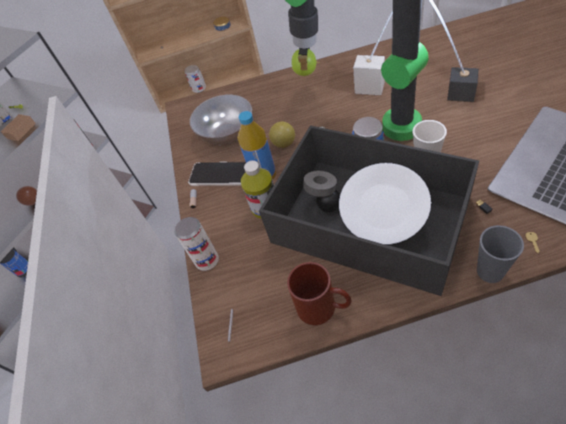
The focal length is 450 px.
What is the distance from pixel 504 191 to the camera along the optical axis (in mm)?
958

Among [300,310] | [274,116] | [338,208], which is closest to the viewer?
[300,310]

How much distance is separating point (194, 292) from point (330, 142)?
452 mm

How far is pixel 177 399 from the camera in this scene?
4.881ft

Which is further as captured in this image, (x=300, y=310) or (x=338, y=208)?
(x=338, y=208)

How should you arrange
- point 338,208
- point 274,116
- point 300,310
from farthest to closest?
1. point 274,116
2. point 338,208
3. point 300,310

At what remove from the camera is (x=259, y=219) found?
3.434ft

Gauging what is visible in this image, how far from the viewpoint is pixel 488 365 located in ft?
4.66

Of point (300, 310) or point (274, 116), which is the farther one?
point (274, 116)

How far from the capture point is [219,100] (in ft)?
4.12

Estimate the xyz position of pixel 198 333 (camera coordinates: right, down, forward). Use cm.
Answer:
(-16.7, 24.2, 90.4)

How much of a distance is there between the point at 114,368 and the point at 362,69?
0.99 m

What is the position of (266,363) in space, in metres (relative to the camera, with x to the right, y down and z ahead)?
(-0.030, 0.283, 0.842)

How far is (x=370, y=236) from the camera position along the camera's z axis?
0.89 m

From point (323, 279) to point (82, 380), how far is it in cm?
55.3

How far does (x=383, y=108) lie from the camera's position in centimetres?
119.9

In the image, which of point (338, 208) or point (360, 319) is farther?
point (338, 208)

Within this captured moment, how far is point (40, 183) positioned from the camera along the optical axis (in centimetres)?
108.7

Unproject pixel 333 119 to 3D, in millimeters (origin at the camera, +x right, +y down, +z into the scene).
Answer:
(139, -253, 1208)

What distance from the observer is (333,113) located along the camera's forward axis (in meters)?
1.22

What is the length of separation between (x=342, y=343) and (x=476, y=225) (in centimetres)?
38.4

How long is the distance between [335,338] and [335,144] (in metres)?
0.44

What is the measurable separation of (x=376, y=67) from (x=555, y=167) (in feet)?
1.64
